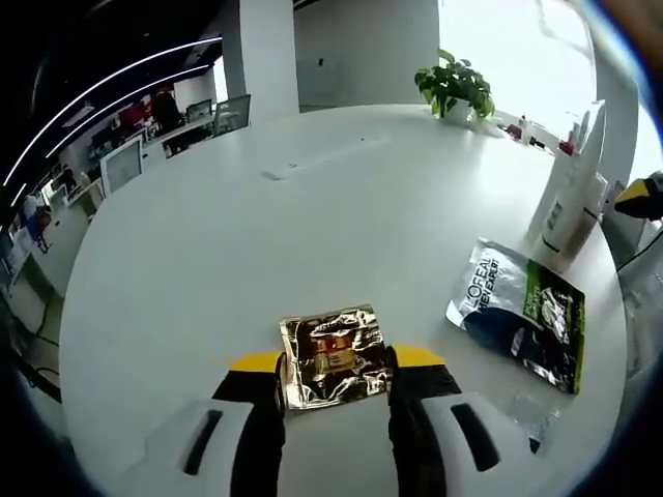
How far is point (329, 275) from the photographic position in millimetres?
171

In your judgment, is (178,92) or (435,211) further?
(178,92)

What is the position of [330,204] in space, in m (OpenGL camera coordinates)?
(-0.006, 0.050, -0.246)

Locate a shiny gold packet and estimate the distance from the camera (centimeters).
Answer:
(333, 357), 11.6 centimeters

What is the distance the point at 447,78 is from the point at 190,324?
42.00 inches

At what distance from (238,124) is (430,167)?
1.88m

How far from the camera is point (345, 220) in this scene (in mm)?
223

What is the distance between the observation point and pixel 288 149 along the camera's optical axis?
0.41 meters

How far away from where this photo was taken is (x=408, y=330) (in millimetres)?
132

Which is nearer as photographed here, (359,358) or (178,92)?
(359,358)

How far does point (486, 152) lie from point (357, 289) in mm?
546

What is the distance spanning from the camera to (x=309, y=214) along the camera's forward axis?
0.764 ft

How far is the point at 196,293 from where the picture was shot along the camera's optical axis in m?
0.16

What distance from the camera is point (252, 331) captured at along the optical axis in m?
0.14

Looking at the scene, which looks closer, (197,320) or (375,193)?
(197,320)

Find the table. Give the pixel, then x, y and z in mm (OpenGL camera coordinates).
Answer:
[207,237], at (-143, 12, -215)

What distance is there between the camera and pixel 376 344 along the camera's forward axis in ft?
0.40

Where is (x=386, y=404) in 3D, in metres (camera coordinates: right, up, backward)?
(0.029, -0.088, -0.098)

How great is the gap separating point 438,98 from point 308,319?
973 mm
